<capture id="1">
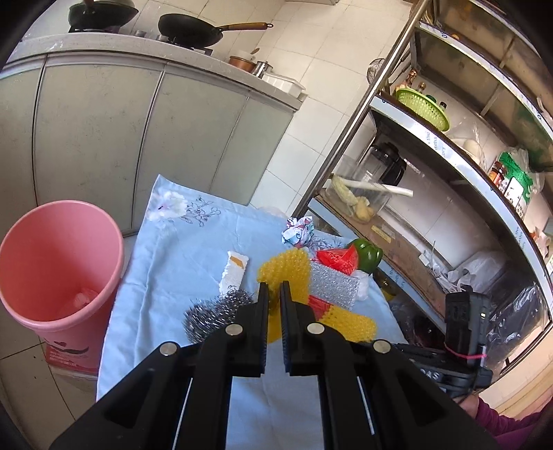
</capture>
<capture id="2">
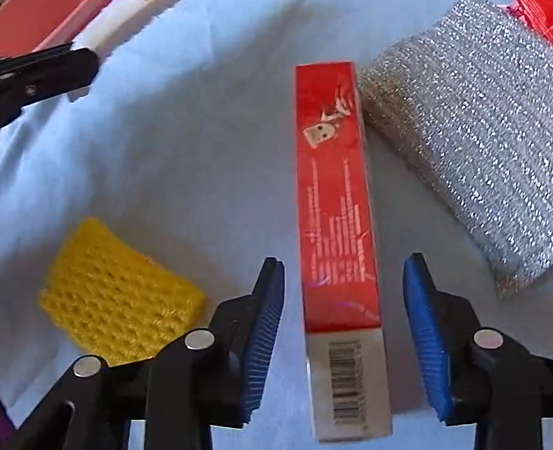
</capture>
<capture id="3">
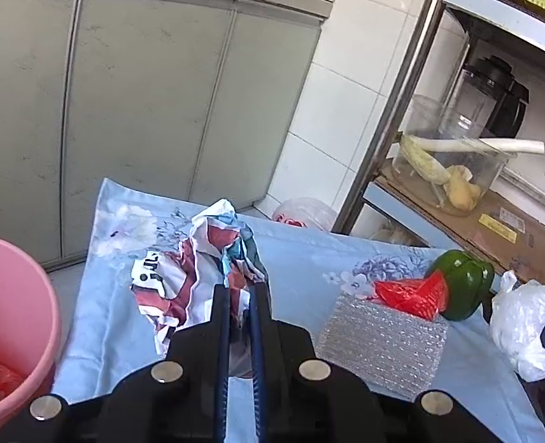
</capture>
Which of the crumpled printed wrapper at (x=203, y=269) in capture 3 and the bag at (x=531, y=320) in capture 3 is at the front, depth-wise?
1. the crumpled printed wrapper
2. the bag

1. the crumpled printed wrapper

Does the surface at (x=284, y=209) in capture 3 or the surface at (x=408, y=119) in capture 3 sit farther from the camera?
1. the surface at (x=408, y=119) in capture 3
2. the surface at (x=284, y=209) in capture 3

2. the surface at (x=284, y=209) in capture 3

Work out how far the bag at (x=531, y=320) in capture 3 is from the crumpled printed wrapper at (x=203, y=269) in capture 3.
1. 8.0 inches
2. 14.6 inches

1. 8.0 inches

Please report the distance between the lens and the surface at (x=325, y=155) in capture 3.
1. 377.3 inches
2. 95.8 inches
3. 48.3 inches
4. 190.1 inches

3. 48.3 inches

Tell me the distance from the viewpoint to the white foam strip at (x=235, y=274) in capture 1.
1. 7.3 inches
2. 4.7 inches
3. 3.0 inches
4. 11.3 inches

4. 11.3 inches

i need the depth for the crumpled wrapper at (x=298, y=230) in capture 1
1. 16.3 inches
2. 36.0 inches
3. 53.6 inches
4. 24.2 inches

1. 16.3 inches

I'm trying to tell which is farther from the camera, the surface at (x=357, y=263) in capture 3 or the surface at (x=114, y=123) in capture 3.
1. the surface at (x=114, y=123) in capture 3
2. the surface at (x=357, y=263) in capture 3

1. the surface at (x=114, y=123) in capture 3

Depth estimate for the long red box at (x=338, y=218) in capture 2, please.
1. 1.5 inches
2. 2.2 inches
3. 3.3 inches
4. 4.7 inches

4. 4.7 inches

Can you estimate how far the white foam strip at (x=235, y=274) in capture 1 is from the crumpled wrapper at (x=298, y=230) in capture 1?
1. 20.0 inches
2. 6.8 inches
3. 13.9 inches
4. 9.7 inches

2. 6.8 inches

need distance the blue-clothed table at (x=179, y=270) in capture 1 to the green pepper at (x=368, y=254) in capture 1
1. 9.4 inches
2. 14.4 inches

2. 14.4 inches

